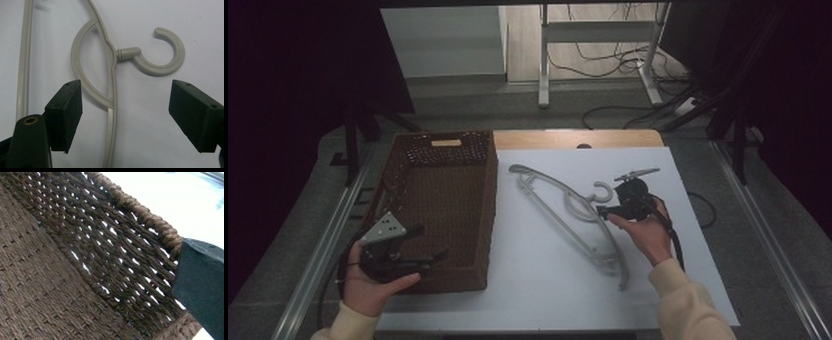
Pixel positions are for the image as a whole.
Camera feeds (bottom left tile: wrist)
What distance separates pixel (214, 332) from the woven wall located at (99, 242)? -> about 0.149 m
Given pixel (117, 200) and the woven wall located at (99, 242), return the one closer to the camera. -> pixel (117, 200)
is pixel (214, 332) behind pixel (121, 264) depth-wise -> no
